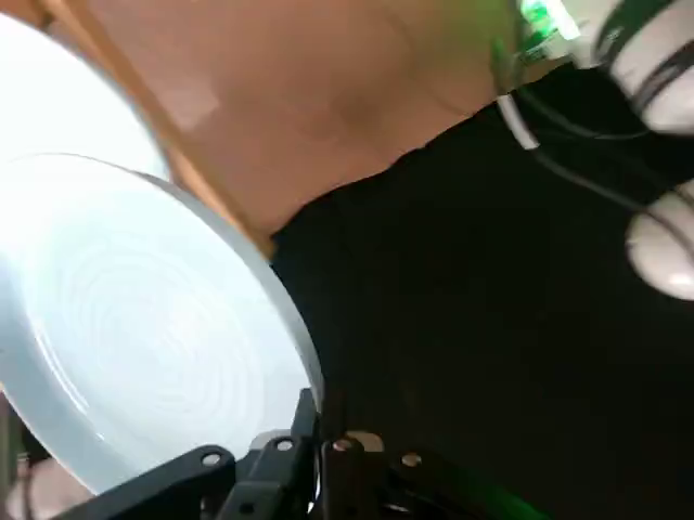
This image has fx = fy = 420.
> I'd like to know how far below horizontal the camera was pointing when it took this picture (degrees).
20 deg
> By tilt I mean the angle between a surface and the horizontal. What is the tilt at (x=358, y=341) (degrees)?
86 deg
